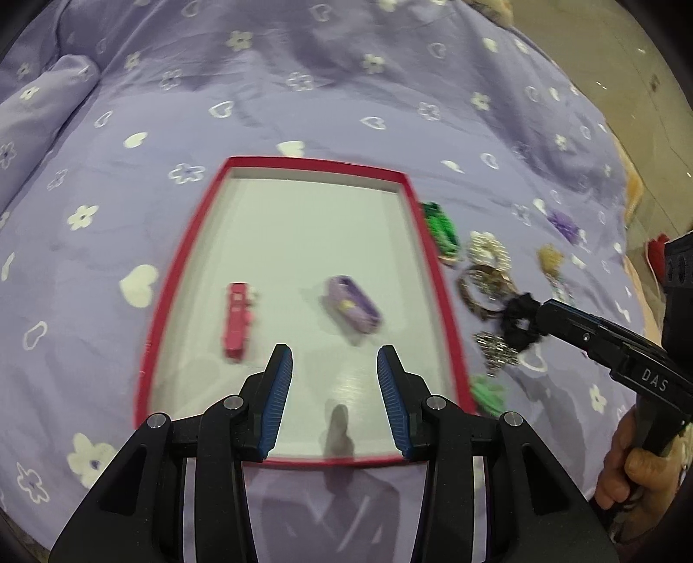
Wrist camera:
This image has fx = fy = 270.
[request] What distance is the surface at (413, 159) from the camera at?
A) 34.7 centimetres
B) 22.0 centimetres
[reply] A)
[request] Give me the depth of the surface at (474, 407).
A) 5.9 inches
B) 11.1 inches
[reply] A)
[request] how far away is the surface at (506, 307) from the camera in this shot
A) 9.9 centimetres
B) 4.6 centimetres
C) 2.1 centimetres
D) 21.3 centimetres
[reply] D)
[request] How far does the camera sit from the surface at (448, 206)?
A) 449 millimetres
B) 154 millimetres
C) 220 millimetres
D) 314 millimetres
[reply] D)
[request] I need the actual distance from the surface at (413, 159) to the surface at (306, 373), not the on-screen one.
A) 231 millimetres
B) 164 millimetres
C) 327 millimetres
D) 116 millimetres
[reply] C)
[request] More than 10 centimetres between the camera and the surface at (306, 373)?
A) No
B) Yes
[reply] B)
